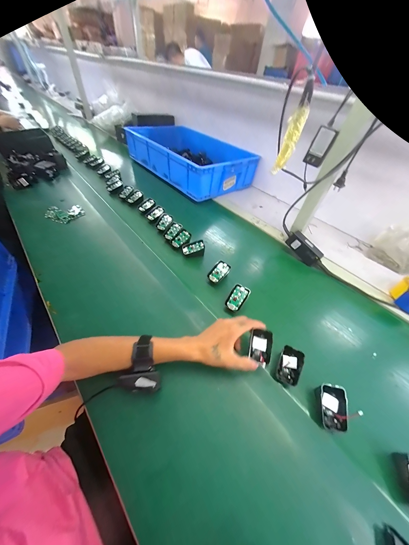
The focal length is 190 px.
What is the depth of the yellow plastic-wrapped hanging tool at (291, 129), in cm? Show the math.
Opposite edges: (314, 75), (275, 173)
True size across the view ≈ 12.5 cm
Size in the image = √((314 - 275)² + (173 - 75)²) = 105 px
Depth = focal length × true size / size in the image = 190 × 12.5 / 105 = 22.6 cm
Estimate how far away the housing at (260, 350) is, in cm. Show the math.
Opposite edges: (268, 330), (262, 367)
True size across the view ≈ 7.5 cm
Size in the image = √((268 - 262)² + (367 - 330)²) = 37 px
Depth = focal length × true size / size in the image = 190 × 7.5 / 37 = 38.5 cm
